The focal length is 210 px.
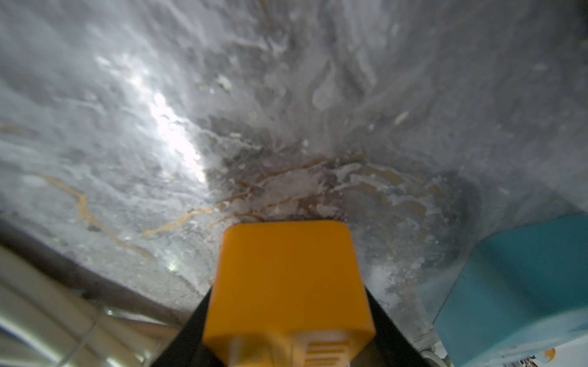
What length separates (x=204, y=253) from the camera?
0.086 metres

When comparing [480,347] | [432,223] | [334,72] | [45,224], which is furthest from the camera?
[480,347]

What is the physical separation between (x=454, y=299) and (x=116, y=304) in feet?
0.674

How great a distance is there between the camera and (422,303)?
6.05 inches

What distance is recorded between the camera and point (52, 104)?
0.045m

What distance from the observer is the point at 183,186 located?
0.205ft

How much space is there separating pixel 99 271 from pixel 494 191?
6.36 inches

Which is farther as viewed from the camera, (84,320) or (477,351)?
(477,351)

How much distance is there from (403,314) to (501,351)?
0.192ft

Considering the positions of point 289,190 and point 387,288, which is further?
point 387,288

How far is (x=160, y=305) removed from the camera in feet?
0.371

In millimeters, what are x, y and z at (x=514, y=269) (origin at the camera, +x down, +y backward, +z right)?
(39, -89, 98)

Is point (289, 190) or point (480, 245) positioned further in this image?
point (480, 245)

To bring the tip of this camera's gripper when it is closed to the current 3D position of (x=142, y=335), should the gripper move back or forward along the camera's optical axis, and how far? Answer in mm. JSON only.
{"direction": "forward", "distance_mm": 22}

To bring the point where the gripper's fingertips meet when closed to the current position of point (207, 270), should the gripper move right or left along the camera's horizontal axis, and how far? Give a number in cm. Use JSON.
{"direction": "left", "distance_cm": 3.8}

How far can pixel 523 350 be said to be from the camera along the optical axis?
122 millimetres

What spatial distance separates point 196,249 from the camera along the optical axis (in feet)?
0.274

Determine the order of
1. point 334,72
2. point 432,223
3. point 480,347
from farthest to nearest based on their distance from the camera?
point 480,347 > point 432,223 > point 334,72

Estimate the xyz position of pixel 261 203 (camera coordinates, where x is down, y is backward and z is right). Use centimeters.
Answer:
(0.9, -7.0, -1.0)

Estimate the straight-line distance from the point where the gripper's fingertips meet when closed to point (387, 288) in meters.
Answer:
0.072

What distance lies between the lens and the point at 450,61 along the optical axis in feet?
0.154

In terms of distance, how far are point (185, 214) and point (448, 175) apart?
9.1 centimetres

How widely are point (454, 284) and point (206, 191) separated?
0.532 ft

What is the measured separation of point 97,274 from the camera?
8.9 centimetres

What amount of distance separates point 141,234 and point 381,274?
0.117 metres

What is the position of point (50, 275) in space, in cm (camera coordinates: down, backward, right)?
(4.0, -8.6, -10.0)

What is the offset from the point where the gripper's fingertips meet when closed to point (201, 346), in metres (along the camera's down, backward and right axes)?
(-0.006, 0.039, -0.024)
